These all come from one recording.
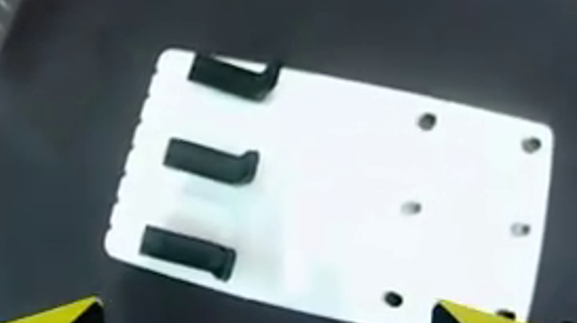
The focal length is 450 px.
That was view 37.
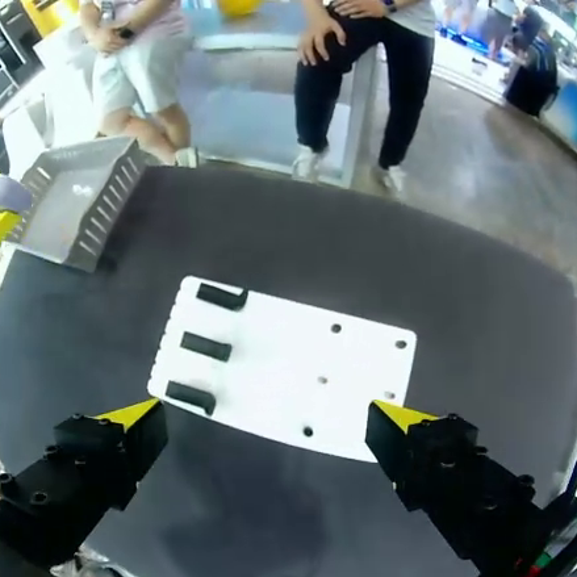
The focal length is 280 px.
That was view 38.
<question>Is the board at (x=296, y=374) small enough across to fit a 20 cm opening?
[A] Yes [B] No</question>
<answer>A</answer>
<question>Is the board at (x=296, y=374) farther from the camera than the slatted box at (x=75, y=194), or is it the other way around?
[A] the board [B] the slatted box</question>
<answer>B</answer>
